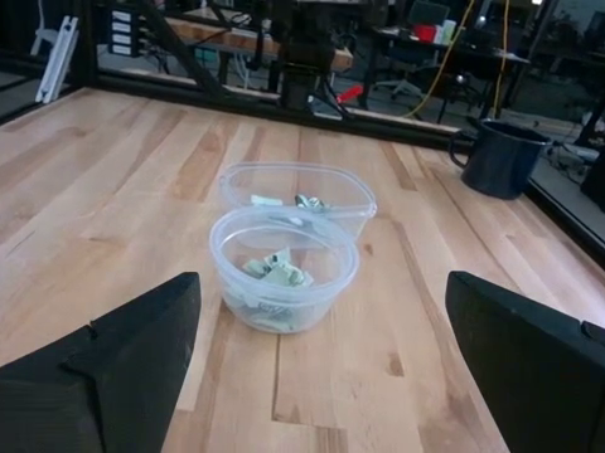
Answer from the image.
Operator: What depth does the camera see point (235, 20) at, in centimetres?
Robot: 160.0 centimetres
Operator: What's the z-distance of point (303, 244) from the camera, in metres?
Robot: 0.358 metres
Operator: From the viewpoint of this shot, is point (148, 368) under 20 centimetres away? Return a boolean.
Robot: True
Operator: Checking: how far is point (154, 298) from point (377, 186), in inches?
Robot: 19.0 inches
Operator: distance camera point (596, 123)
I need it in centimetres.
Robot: 361.8 centimetres
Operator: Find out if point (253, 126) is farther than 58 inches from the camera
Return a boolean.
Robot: False
